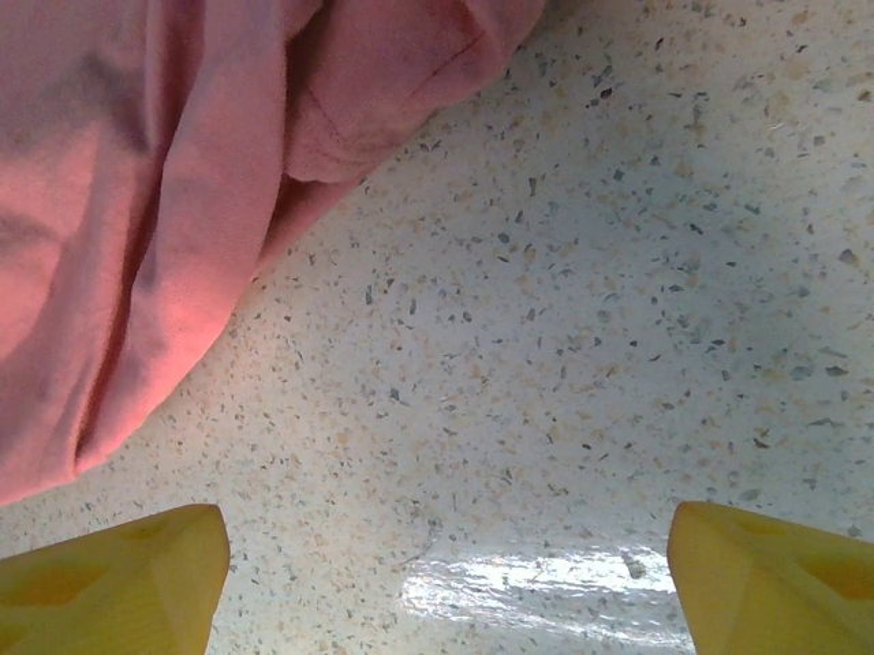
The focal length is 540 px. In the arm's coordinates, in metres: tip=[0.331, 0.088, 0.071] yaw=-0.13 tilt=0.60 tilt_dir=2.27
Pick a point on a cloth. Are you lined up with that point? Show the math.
Cloth: pixel (180, 135)
Where the gripper would land, going straight down: (545, 445)
Error right in the picture ≈ -0.088 m
Error up in the picture ≈ 0.086 m
Picture right, in the arm's axes = (cos(yaw), sin(yaw)) = (cos(-0.13), sin(-0.13)) = (0.992, -0.130)
Picture up, in the arm's axes = (-sin(yaw), cos(yaw)) = (0.130, 0.992)
Move = error right × picture right + error up × picture up = -0.088 × (0.992, -0.130) + 0.086 × (0.130, 0.992) = (-0.076, 0.097) m
New position = tip + move = (0.331, 0.088) + (-0.076, 0.097) = (0.255, 0.185) m
Distance to move = √((-0.076)² + 0.097²) = 0.123 m
Lined up (within 0.02 m)? 0.123 ≥ 0.02, so no
